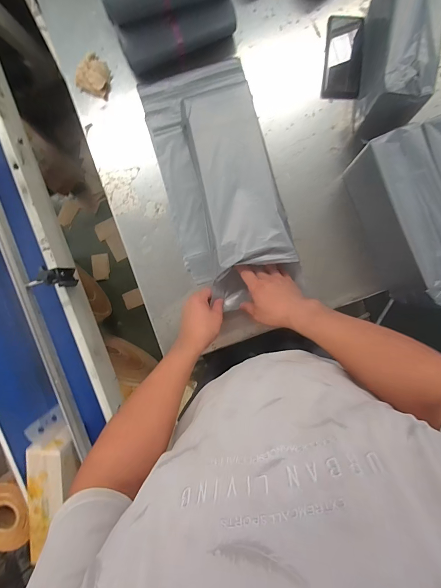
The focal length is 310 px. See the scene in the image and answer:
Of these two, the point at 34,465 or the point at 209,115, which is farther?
the point at 34,465

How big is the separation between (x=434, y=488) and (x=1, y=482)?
145.9 cm

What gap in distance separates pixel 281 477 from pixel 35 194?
3.027ft

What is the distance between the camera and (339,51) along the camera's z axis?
0.67 meters

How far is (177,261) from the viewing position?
0.67 m

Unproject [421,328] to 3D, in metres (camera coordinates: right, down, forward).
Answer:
(0.915, 0.156, 1.391)

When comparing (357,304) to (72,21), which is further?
(357,304)

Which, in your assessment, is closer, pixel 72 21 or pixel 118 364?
pixel 72 21

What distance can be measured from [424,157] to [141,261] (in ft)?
1.87

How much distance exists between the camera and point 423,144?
0.52 meters

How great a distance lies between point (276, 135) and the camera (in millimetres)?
671

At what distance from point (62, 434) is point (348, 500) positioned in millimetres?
836

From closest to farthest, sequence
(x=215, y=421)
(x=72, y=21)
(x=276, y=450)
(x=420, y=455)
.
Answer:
(x=420, y=455)
(x=276, y=450)
(x=215, y=421)
(x=72, y=21)

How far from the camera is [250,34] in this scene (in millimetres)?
682

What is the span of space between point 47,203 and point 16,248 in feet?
0.59

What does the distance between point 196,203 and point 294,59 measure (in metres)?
0.40

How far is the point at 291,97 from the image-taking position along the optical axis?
68.0 centimetres

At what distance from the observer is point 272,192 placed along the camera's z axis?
56.8 centimetres

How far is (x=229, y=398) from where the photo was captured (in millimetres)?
359

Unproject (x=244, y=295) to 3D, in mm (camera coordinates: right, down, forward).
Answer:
(50, 3, 639)

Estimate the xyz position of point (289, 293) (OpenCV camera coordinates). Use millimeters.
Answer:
(125, 0, 551)

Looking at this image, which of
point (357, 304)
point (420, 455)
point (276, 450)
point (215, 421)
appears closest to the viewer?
point (420, 455)

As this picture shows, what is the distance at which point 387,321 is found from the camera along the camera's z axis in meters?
1.51
